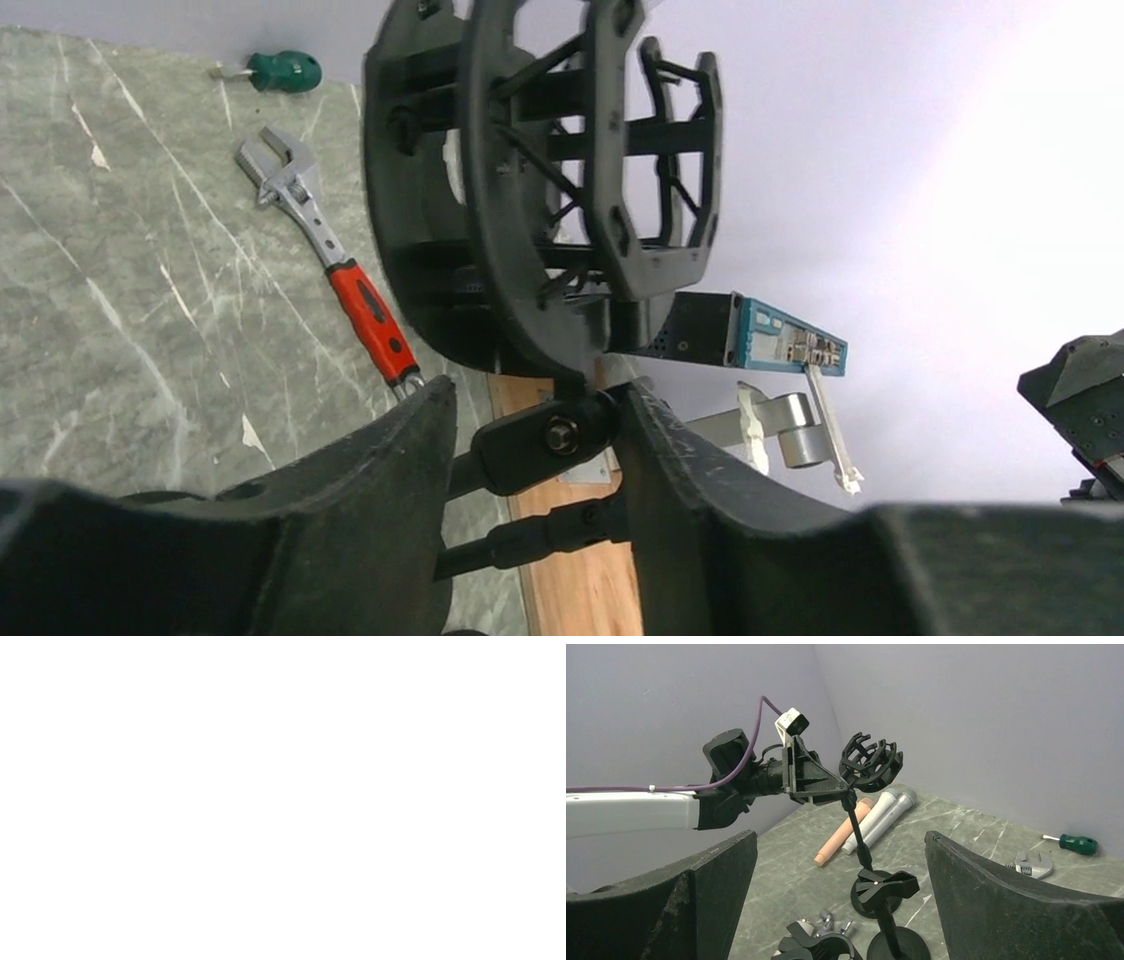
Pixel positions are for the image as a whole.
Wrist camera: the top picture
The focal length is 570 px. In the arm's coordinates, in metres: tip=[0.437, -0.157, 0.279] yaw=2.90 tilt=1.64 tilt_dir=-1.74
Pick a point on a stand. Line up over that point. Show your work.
Stand: pixel (548, 434)
Where the gripper would land: (537, 388)
Error right in the picture ≈ 0.009 m
Error up in the picture ≈ -0.007 m
Picture right, in the arm's axes = (cos(yaw), sin(yaw)) = (cos(2.90), sin(2.90)) = (-0.971, 0.239)
Picture up, in the arm's axes = (-sin(yaw), cos(yaw)) = (-0.239, -0.971)
Move = error right * picture right + error up * picture up = 0.009 * (-0.971, 0.239) + (-0.007) * (-0.239, -0.971) = (-0.007, 0.009) m
Target = tip + move = (0.437, -0.157) + (-0.007, 0.009) = (0.430, -0.148) m
Length of the move = sqrt((-0.007)^2 + 0.009^2) = 0.011 m
Lined up to begin with (within 0.02 m)? 0.011 < 0.02, so yes
